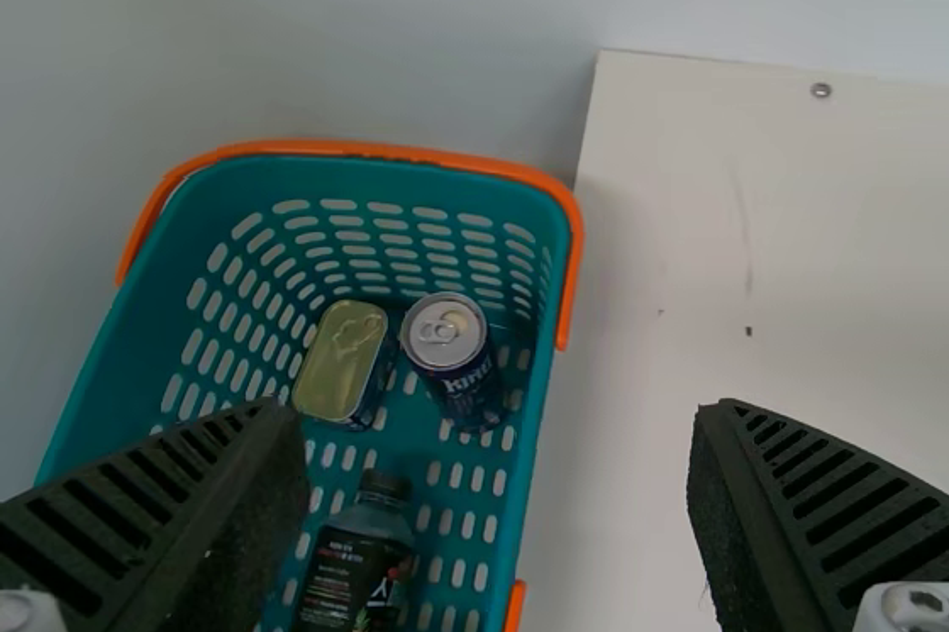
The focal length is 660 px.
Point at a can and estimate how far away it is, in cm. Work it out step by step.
Pixel: (446, 329)
Edge pixels: (427, 381), (490, 342)
Span in pixels = sqrt((490 - 427)^2 + (381 - 342)^2) = 74 px
True span: about 4.7 cm
Distance from the camera = focal length * true span / span in pixels = 660 * 4.7 / 74 = 41.9 cm
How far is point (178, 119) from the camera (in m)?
0.566
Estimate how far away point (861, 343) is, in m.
0.419
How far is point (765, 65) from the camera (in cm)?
50.0
